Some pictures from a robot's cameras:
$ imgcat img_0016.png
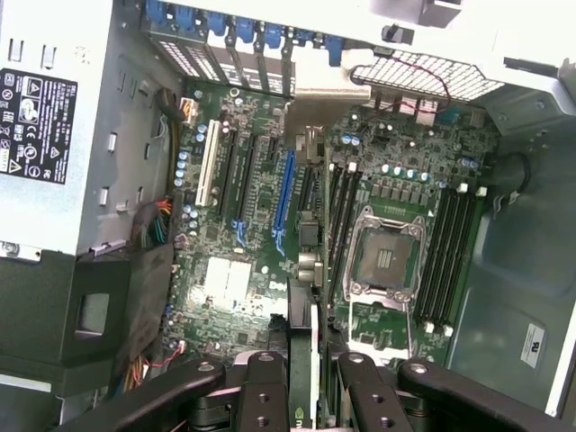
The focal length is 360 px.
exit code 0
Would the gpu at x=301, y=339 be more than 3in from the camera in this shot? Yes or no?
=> Yes
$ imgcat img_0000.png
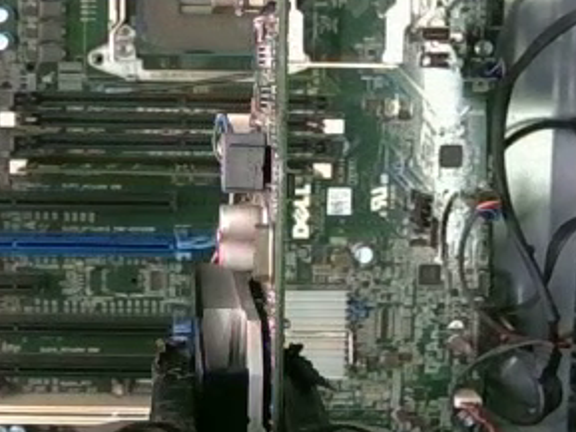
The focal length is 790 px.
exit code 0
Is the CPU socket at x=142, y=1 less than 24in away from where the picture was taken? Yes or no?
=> Yes
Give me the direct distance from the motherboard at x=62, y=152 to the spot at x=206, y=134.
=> Approximately 2.7in.
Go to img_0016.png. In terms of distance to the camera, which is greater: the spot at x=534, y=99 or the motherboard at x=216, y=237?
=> That's the motherboard at x=216, y=237.
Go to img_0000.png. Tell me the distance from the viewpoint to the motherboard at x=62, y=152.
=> Roughly 14.1in from the viewpoint.
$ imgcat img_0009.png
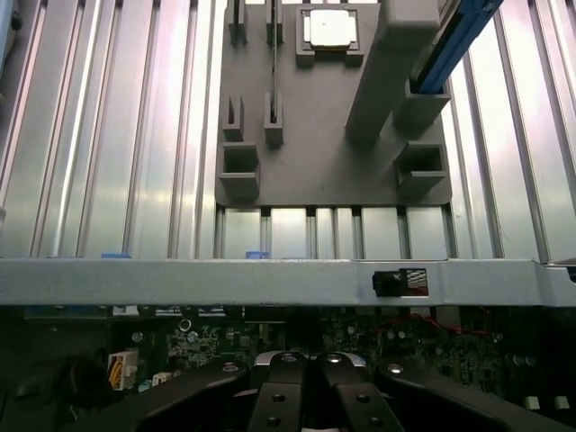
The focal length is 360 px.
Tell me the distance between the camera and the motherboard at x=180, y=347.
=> Maybe 10.3in.
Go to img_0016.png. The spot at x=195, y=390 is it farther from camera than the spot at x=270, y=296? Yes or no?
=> No
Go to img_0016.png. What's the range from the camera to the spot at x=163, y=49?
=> Estimated at 10.9in.
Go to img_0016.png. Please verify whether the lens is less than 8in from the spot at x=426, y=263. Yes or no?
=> No
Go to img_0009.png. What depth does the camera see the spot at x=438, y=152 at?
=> I'd estimate 11.0in.
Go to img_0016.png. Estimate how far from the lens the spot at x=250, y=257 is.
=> Close to 14.6in.
